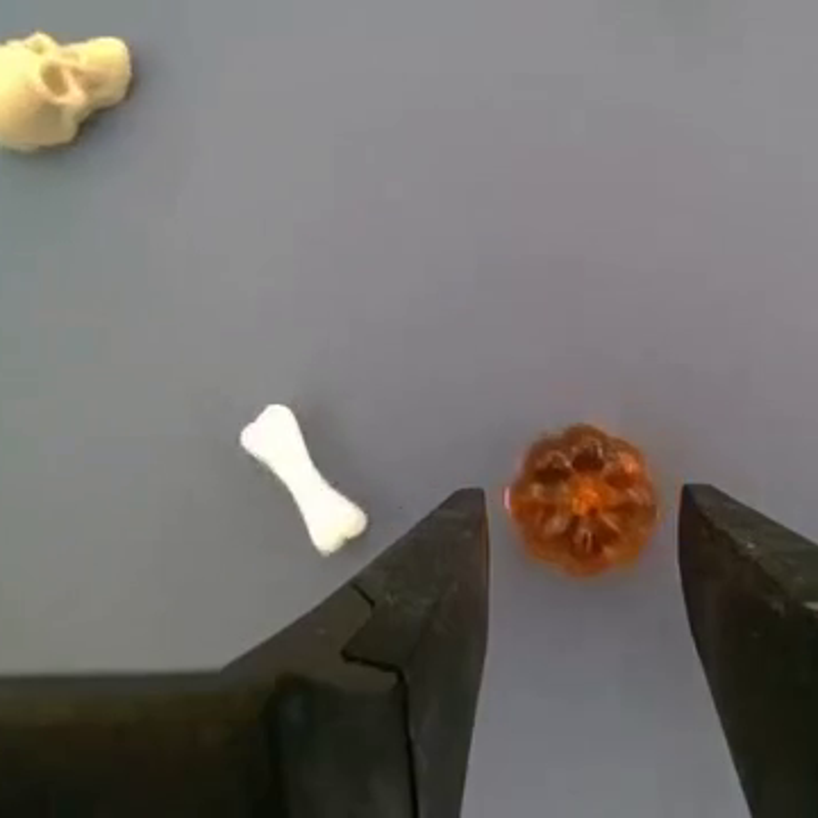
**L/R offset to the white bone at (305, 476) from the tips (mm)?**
left 43mm

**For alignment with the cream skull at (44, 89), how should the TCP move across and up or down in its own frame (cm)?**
left 8.2cm and up 6.2cm

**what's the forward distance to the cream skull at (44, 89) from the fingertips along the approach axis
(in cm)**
about 2.6cm

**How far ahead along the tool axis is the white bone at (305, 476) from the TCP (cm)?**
about 1.3cm

